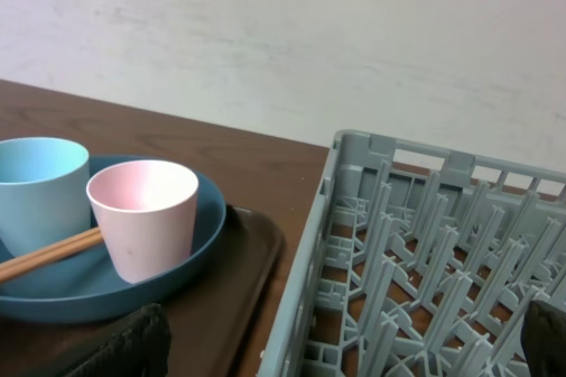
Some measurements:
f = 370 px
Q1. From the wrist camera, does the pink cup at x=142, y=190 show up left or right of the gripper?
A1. left

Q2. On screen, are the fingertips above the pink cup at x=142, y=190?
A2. no

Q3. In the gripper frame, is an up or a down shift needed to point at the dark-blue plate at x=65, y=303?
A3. down

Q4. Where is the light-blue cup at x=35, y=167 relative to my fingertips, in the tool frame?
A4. left 25.2 cm; down 2.8 cm; forward 20.9 cm

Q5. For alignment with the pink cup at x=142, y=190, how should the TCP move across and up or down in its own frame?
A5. left 16.6 cm; down 4.8 cm

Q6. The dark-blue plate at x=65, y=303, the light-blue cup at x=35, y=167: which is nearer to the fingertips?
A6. dark-blue plate

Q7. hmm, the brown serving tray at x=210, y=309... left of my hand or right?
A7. left

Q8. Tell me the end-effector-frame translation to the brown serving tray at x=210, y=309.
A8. left 10.3 cm; down 13.0 cm; forward 15.7 cm

